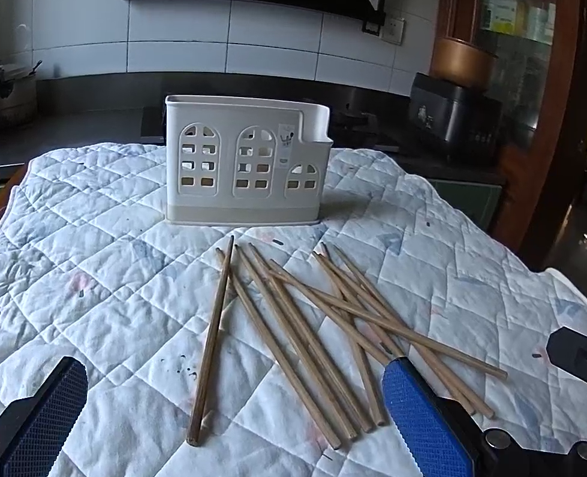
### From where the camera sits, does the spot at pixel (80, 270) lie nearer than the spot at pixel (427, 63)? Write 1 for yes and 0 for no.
1

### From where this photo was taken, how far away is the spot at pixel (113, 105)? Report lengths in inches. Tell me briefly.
40 inches.

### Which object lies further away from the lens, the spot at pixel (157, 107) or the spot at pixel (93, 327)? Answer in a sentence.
The more distant is the spot at pixel (157, 107).

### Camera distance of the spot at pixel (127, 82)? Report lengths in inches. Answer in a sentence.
The depth is 40 inches.

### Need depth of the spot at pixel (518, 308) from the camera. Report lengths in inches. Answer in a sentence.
The depth is 15 inches.

